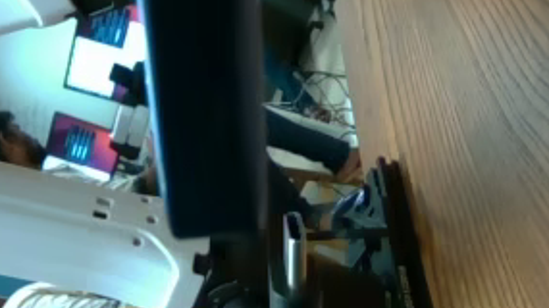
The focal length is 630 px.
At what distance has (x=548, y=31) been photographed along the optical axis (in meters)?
0.398

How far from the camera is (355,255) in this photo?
509 millimetres

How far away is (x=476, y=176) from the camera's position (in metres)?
0.431

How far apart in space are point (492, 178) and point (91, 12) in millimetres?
279

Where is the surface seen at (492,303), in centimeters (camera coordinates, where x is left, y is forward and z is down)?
(-13.5, 37.8, 9.2)

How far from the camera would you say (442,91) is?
1.690 feet

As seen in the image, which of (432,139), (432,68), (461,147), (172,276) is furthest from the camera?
(432,68)

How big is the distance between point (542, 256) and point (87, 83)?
279.2 cm

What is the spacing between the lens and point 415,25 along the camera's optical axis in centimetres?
60.4

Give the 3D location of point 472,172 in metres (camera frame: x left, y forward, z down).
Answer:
(-0.142, 0.437, 0.013)

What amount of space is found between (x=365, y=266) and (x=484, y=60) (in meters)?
0.187

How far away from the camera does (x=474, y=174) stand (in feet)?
1.426

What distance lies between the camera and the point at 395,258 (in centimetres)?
46.6

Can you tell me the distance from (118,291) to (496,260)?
9.23 inches

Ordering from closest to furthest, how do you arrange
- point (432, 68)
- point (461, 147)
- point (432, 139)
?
1. point (461, 147)
2. point (432, 139)
3. point (432, 68)

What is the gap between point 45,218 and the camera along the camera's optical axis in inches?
14.12

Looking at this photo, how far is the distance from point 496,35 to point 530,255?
179mm

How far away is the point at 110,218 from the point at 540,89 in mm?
277

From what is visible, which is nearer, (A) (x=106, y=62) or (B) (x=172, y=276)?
(B) (x=172, y=276)

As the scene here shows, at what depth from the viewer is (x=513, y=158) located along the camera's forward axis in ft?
1.303

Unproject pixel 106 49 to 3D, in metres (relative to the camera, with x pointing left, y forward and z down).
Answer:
(0.752, 2.876, -0.475)

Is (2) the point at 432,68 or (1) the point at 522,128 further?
(2) the point at 432,68
